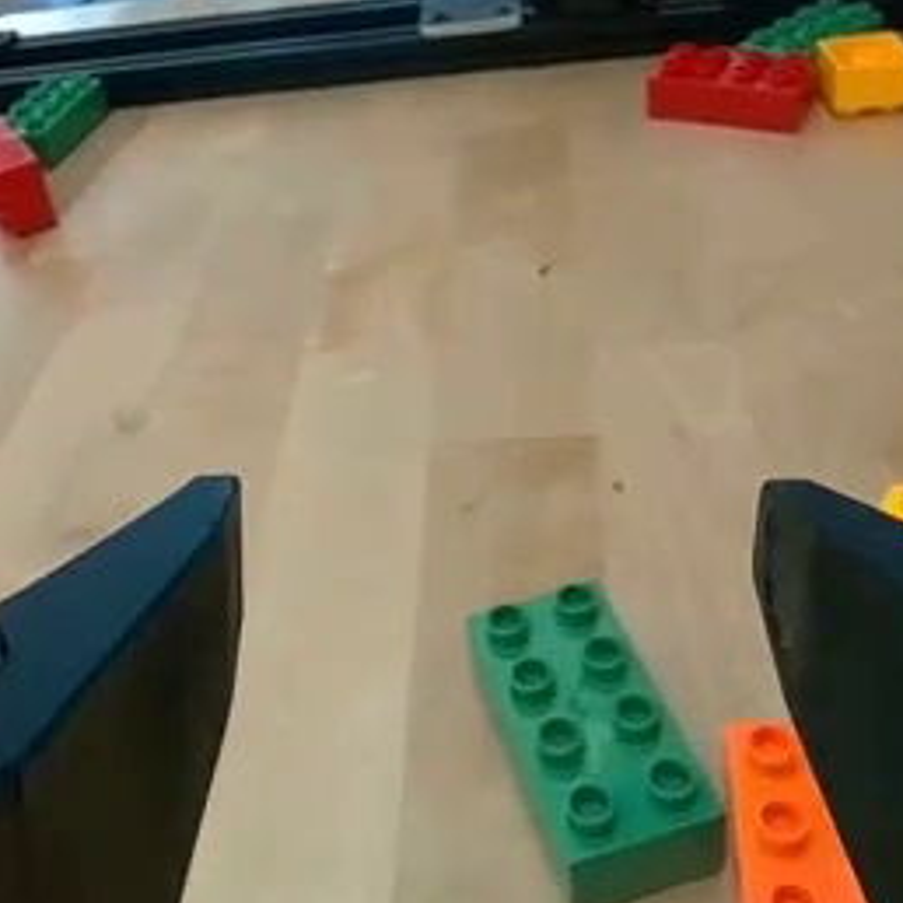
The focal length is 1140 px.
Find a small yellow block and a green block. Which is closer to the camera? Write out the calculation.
Small yellow block: at (866, 61), depth ≈ 46.0 cm
Green block: at (617, 789), depth ≈ 21.6 cm
Comparison: 21.6 < 46.0
Closer to the camera: green block
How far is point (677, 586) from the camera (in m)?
0.280
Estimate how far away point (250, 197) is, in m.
0.487
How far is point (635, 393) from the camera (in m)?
0.343
